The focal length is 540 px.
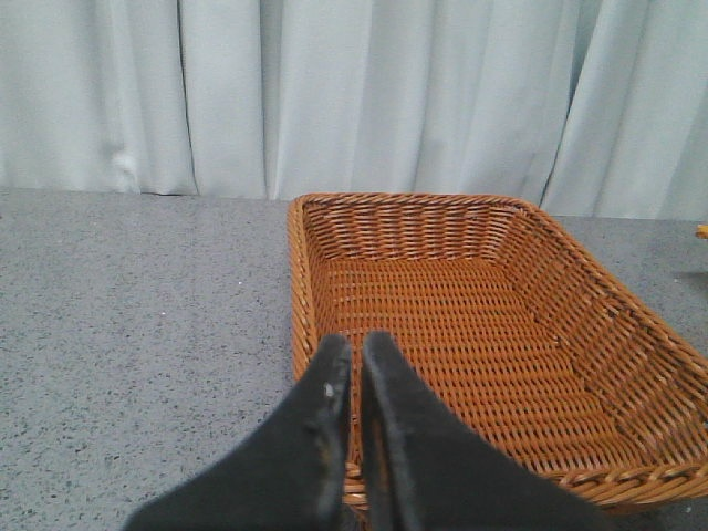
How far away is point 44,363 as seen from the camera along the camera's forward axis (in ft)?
1.23

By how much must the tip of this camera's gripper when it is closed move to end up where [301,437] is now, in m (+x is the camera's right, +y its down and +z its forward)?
(-0.006, -0.008, -0.046)

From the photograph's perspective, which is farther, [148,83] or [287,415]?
[148,83]

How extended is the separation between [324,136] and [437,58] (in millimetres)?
155

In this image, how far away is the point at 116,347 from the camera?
394 millimetres

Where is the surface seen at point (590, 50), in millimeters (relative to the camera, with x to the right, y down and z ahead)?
(259, -212, 605)

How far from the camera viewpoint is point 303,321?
323 millimetres

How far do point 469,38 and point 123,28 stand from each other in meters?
0.36

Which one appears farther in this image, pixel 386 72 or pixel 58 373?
pixel 386 72

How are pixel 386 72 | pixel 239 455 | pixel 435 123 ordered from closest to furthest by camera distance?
pixel 239 455 < pixel 386 72 < pixel 435 123

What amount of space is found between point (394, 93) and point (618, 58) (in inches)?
9.96

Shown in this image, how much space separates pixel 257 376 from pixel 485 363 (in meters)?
0.16

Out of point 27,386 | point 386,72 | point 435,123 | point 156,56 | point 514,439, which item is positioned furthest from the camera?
point 435,123

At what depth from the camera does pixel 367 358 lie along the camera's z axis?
0.325 feet

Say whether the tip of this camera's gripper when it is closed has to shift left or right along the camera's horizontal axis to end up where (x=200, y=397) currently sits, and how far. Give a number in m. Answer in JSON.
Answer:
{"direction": "left", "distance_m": 0.100}

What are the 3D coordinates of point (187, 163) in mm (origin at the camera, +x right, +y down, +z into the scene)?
(-191, -91, 623)

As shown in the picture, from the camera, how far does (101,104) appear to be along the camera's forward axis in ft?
1.94

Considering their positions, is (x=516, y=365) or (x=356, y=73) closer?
(x=516, y=365)

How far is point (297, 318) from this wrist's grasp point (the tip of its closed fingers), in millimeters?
215

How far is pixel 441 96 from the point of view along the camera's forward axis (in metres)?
0.64

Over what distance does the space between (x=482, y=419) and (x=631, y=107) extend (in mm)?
491

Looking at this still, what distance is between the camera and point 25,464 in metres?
0.30

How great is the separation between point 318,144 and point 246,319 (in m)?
0.26

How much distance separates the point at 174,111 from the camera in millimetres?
589

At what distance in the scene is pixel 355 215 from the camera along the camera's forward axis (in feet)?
1.68

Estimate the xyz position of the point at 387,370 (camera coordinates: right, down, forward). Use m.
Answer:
(0.006, 0.022, 0.094)

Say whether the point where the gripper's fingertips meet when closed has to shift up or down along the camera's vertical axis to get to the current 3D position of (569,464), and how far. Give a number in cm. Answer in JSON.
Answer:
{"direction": "down", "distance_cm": 9.4}
